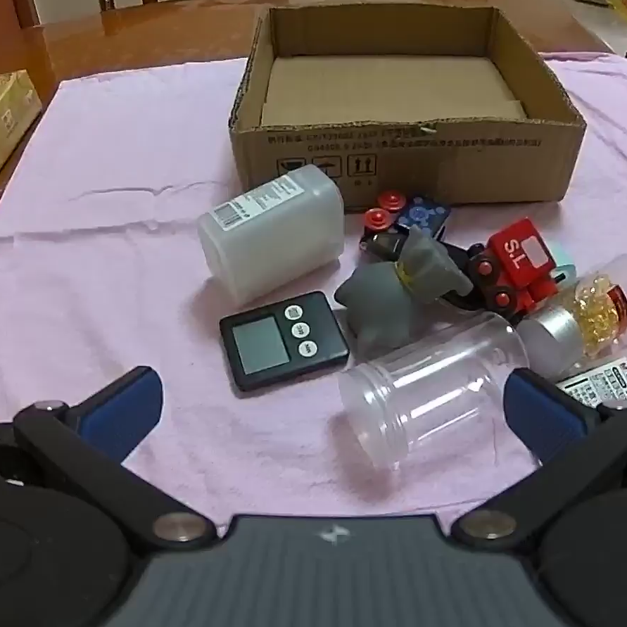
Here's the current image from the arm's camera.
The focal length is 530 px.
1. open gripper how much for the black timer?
It's about 69 mm across.
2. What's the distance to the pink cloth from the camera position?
Roughly 346 mm.
